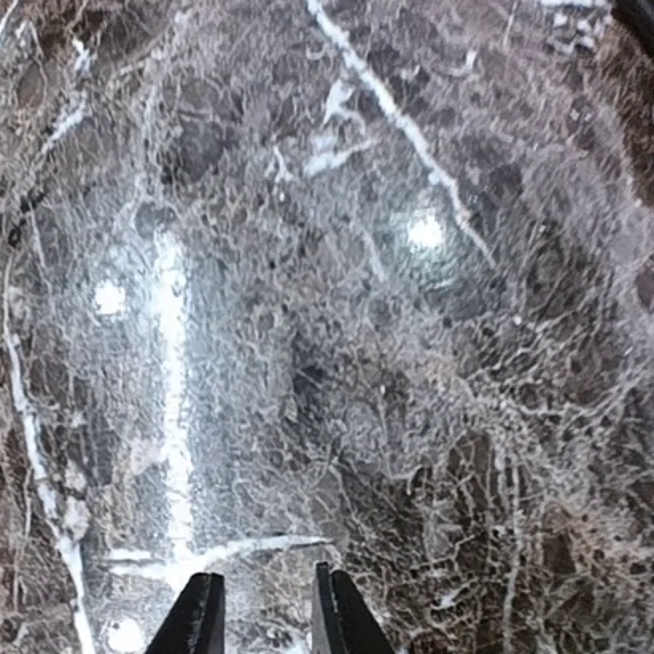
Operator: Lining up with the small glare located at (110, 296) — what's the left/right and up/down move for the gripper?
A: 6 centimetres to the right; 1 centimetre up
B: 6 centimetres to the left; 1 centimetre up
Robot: B
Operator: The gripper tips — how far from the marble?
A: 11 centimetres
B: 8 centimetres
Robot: A
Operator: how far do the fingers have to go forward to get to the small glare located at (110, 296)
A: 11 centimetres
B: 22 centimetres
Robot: A
